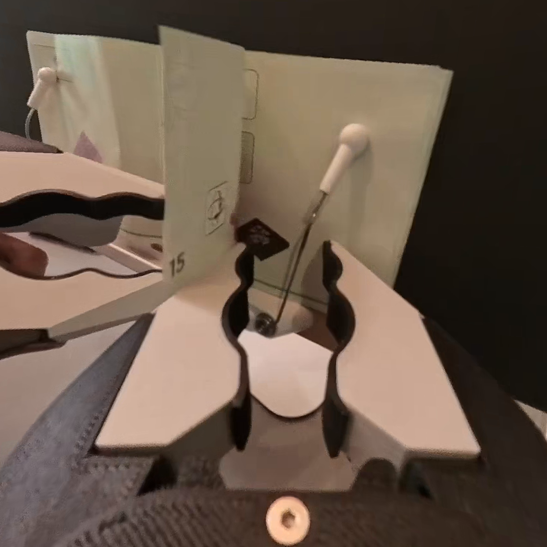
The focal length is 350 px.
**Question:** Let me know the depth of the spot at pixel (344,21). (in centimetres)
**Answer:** 11.8 centimetres

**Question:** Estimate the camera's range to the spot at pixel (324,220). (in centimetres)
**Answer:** 14.6 centimetres

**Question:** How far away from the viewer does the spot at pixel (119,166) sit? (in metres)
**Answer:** 0.206 metres

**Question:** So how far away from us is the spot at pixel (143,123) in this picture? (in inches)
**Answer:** 7.3 inches

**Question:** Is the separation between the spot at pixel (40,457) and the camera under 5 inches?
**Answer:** Yep

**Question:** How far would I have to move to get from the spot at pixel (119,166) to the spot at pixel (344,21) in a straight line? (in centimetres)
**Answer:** 14.4 centimetres

